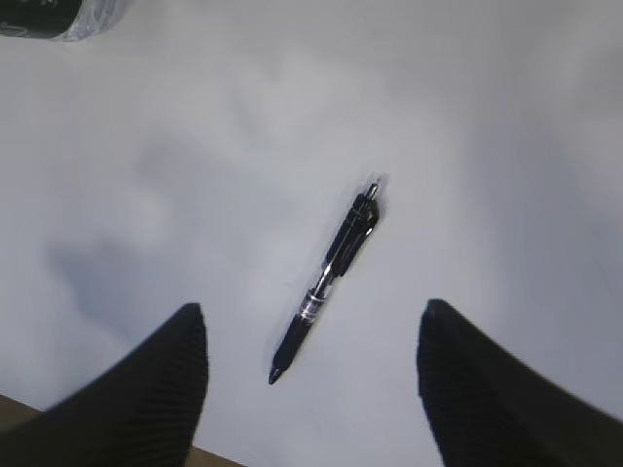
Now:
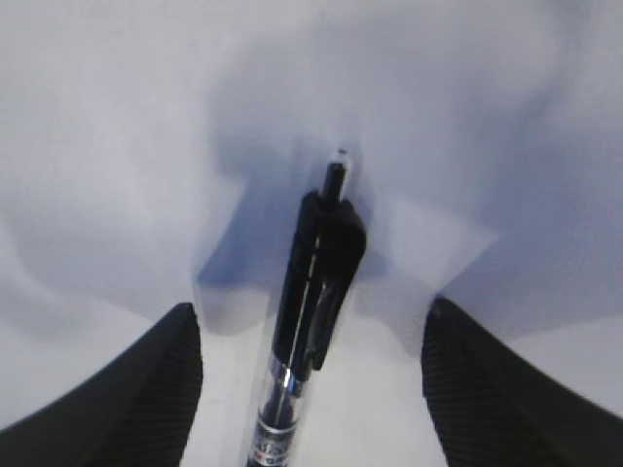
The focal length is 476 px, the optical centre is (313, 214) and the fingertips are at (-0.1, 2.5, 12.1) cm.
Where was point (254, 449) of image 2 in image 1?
[300, 307]
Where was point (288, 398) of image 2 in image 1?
[325, 283]
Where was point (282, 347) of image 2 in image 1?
[330, 255]
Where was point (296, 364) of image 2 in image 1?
[334, 265]
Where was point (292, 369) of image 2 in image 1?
[331, 267]
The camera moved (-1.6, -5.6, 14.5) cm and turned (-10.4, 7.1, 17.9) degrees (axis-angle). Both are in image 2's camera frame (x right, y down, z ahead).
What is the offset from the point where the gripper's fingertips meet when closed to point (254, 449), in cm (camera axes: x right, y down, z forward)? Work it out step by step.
Match in image 1: (300, 307)
Lens distortion: small
Corrected for the turn = (300, 307) rotated by (10.4, -7.1, -17.9) degrees = (258, 230)
Parallax in y = 230 - 449 = -219 px
Pixels from centre = 230 - 214 = 16 px
Depth = (focal length * move down - pixels from centre * move ahead) / parallax = (476 * (-5.6) - 16 * 14.5) / (-219) = (-2665.6 - 232) / (-219) = -2897.6 / (-219) = 13.2 cm
Right of the camera = (x - centre x) * depth / focal length = (254 - 313) * 13.2 / 476 = -1.6 cm
Down from the camera = (y - centre y) * depth / focal length = (449 - 214) * 13.2 / 476 = 6.5 cm
Offset = (right, down, depth) - fingertips = (-1.6, 6.5, 13.2) - (-0.1, 2.5, 12.1) = (-1.5, 4.0, 1.1) cm
Would closing now pinch that exact spot? no
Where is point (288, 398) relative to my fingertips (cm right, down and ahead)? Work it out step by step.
Match in image 1: (325, 283)
Lens distortion: small
Corrected for the turn = (325, 283) rotated by (10.4, -7.1, -17.9) degrees = (274, 200)
Parallax in y = 200 - 398 = -198 px
Pixels from centre = 200 - 214 = -14 px
Depth = (focal length * move down - pixels from centre * move ahead) / parallax = (476 * (-5.6) - (-14) * 14.5) / (-198) = (-2665.6 - (-203)) / (-198) = -2462.6 / (-198) = 12.4 cm
Right of the camera = (x - centre x) * depth / focal length = (288 - 313) * 12.4 / 476 = -0.7 cm
Down from the camera = (y - centre y) * depth / focal length = (398 - 214) * 12.4 / 476 = 4.8 cm
Offset = (right, down, depth) - fingertips = (-0.7, 4.8, 12.4) - (-0.1, 2.5, 12.1) = (-0.6, 2.3, 0.3) cm
Would closing now pinch that exact spot? no
